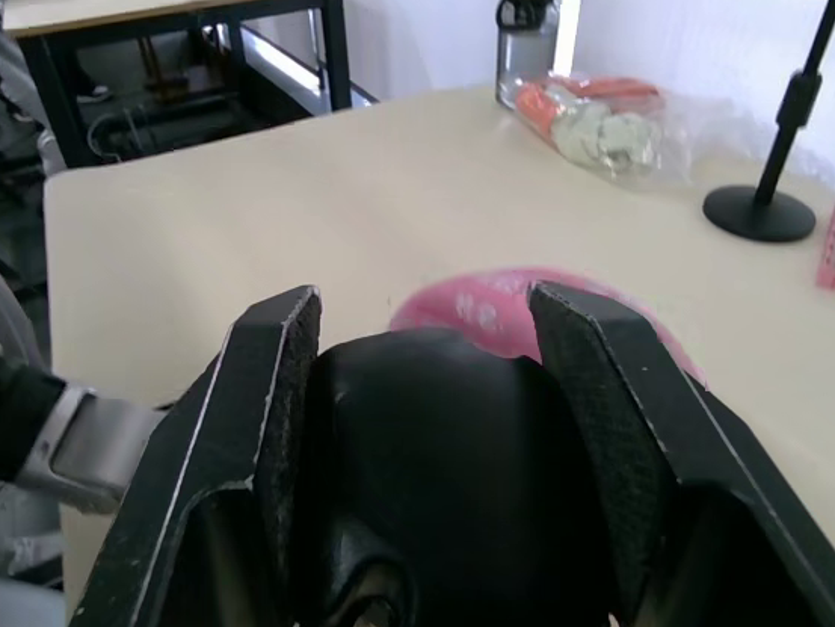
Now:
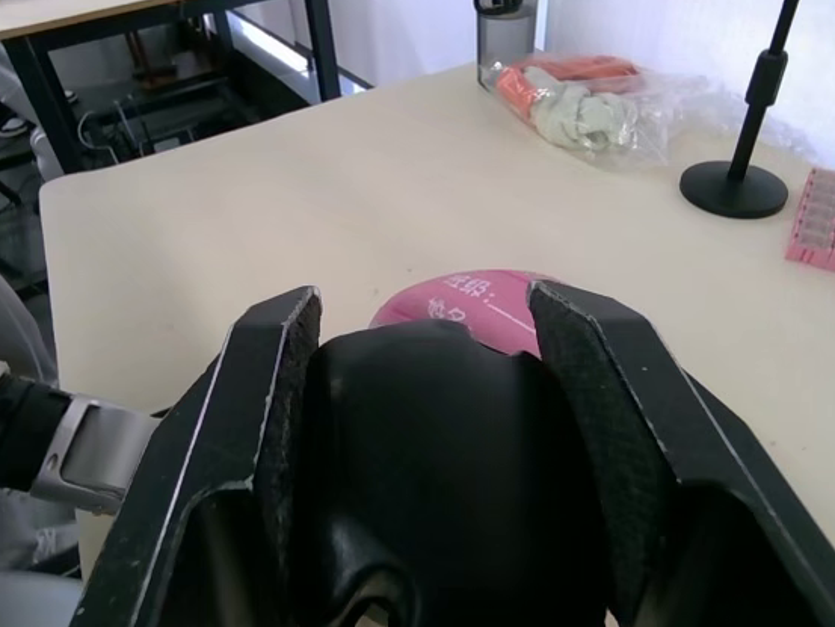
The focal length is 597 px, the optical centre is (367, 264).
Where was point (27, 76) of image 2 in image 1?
[41, 76]
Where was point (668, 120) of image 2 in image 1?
[692, 141]
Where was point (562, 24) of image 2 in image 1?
[581, 47]
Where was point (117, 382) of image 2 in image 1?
[113, 380]
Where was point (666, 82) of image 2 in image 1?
[691, 104]
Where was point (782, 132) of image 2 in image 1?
[808, 161]
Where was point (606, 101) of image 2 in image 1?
[628, 121]
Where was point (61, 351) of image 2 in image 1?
[55, 349]
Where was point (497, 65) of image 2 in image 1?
[517, 82]
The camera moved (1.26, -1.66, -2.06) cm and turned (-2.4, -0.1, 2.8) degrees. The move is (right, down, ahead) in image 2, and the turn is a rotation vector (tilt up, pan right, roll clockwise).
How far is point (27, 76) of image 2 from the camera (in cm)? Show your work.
Same point in image 1: (41, 76)
Lens distortion: small
With the camera's turn undone = (41, 76) rotated by (2.4, 0.1, -2.8) degrees = (28, 65)
Parallax in y = 65 - 76 = -11 px
Pixels from centre = 65 - 264 = -199 px
Depth = (focal length × move down - pixels from centre × move ahead) / parallax = (597 × (-1.66) - (-199) × (-2.06)) / (-11) = (-991.02 - 409.94) / (-11) = -1400.96 / (-11) = 127.4 cm
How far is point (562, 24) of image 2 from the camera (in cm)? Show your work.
Same point in image 1: (581, 47)
Lens distortion: small
With the camera's turn undone = (581, 47) rotated by (2.4, 0.1, -2.8) degrees = (574, 8)
Parallax in y = 8 - 24 = -16 px
Pixels from centre = 8 - 264 = -256 px
Depth = (focal length × move down - pixels from centre × move ahead) / parallax = (597 × (-1.66) - (-256) × (-2.06)) / (-16) = (-991.02 - 527.36) / (-16) = -1518.38 / (-16) = 94.9 cm
